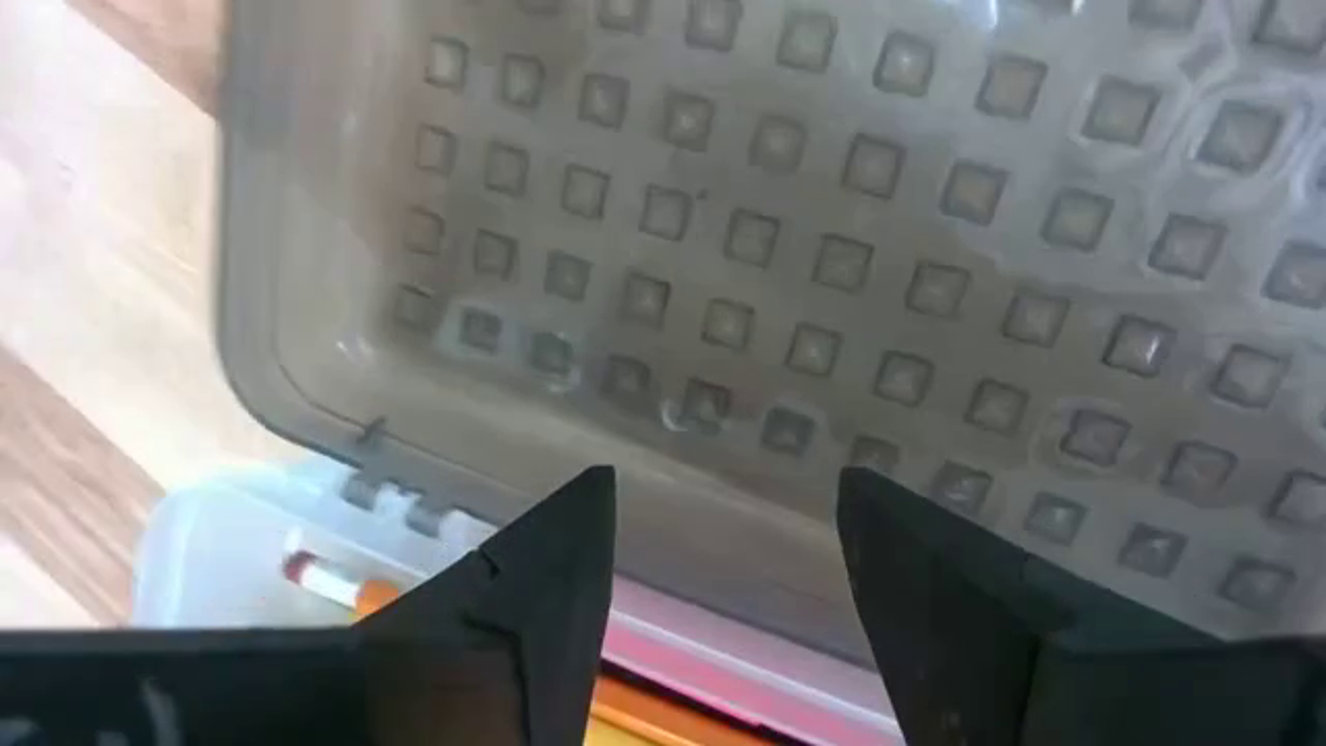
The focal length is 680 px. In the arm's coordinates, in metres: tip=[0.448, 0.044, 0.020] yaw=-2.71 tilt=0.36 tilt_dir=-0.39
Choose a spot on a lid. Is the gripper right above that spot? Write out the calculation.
Lid: at (746, 394)
Going straight down, the gripper lands at: (750, 453)
Offset right in the image ≈ -0.001 m
Offset up in the image ≈ 0.012 m
Image right, in the arm's axes = (cos(yaw), sin(yaw)) = (cos(-2.71), sin(-2.71)) = (-0.908, -0.418)
Image up, in the arm's axes = (-sin(yaw), cos(yaw)) = (0.418, -0.908)
Move = offset right × image right + offset up × image up = -0.001 × (-0.908, -0.418) + 0.012 × (0.418, -0.908) = (0.006, -0.010) m
Goal = tip + move = (0.448, 0.044) + (0.006, -0.010) = (0.454, 0.034) m
Distance to move = √(0.006² + (-0.010)²) = 0.012 m
Lined up (within 0.02 m)? 0.012 < 0.02, so yes
